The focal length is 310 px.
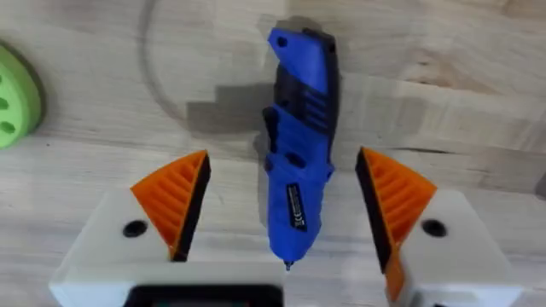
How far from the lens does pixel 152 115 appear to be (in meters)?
0.249

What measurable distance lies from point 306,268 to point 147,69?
0.851 feet

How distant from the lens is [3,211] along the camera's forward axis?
0.289 meters

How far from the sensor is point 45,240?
1.017ft

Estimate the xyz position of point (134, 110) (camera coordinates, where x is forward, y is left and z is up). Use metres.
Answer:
(0.246, 0.112, 0.030)

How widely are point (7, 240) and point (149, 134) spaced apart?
0.646 ft

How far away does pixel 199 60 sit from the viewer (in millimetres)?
229

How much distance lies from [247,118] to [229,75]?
0.038m

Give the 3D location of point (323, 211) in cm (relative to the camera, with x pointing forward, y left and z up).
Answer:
(30.7, -4.6, -6.1)

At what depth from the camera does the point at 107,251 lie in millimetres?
134

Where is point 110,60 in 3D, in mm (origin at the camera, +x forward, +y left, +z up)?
(226, 121, 64)

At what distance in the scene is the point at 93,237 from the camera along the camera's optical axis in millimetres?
140

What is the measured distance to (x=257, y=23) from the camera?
0.219m

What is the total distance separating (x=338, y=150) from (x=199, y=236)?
0.165 m

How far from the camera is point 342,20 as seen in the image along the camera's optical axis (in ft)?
0.725

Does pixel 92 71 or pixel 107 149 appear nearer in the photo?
pixel 92 71

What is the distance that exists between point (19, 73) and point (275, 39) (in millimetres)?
178

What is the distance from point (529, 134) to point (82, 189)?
15.77 inches

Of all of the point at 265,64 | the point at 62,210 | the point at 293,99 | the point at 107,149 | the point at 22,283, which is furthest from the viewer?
the point at 22,283

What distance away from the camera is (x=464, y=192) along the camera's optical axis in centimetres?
30.3

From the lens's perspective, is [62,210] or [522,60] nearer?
[522,60]

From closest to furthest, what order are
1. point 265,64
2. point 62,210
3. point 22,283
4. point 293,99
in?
point 293,99 < point 265,64 < point 62,210 < point 22,283

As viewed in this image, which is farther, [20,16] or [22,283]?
[22,283]
